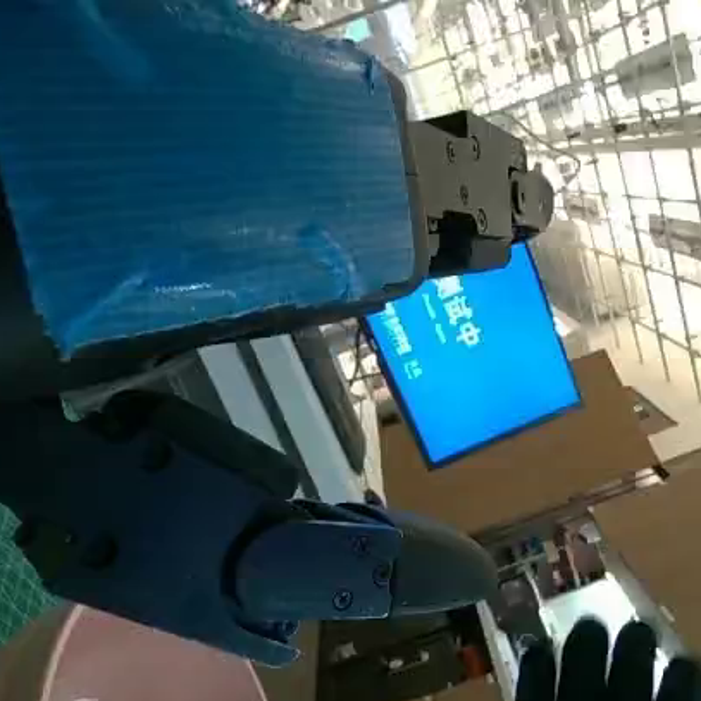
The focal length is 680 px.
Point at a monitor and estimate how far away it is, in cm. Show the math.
Pixel: (472, 357)
Edge pixels: (393, 390), (553, 322)
Size in the image = √((553 − 393)² + (390 − 322)²) = 174 px
Physical size ≈ 33.4 cm
Depth = focal length × physical size / size in the image = 680 × 33.4 / 174 = 130.5 cm
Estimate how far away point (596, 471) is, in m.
3.396
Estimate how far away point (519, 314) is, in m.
1.278
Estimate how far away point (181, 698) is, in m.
0.307
